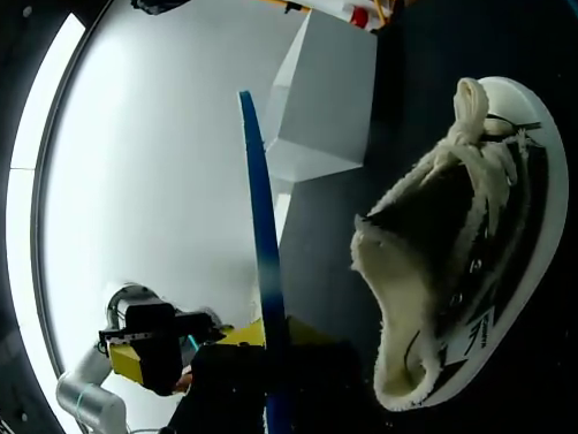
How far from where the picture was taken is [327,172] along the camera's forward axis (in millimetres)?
478

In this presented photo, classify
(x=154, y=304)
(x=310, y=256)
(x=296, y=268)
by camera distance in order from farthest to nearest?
(x=296, y=268)
(x=310, y=256)
(x=154, y=304)

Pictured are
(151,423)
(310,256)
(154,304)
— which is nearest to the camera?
(154,304)

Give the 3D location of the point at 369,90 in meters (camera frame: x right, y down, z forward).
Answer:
(0.139, -0.220, 0.364)

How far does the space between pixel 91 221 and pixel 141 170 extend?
55.8 centimetres

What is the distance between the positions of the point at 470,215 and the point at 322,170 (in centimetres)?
40.4

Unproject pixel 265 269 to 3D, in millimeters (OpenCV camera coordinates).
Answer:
(-9, 20, 91)

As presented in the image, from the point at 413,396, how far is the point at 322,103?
375 mm

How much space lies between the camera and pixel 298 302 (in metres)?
0.50

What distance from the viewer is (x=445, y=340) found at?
0.09m

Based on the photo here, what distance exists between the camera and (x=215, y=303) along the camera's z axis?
1628 mm

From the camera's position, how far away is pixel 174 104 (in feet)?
4.58

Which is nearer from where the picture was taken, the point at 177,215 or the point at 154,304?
the point at 154,304

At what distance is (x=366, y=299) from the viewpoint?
0.28 metres

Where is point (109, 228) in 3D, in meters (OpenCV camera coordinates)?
(-1.266, 0.061, 1.388)

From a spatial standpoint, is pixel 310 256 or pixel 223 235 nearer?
pixel 310 256

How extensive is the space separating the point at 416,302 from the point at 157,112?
5.761 feet

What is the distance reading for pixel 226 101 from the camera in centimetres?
147.8

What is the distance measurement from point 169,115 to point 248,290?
135.0cm

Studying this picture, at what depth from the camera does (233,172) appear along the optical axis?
1.55 meters

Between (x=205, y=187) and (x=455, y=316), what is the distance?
1.59 m

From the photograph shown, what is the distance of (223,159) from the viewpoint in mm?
1530

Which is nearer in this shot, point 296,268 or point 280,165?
point 280,165
